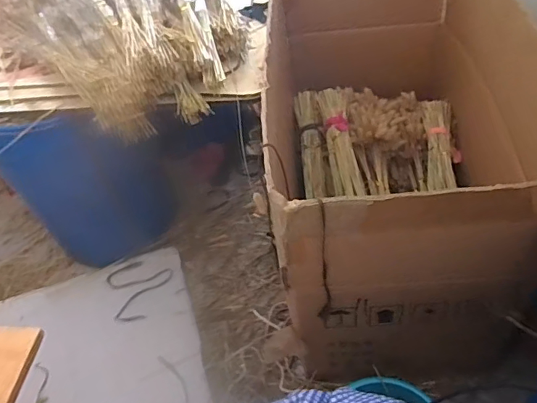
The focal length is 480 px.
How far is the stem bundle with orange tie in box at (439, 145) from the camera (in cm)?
114.8
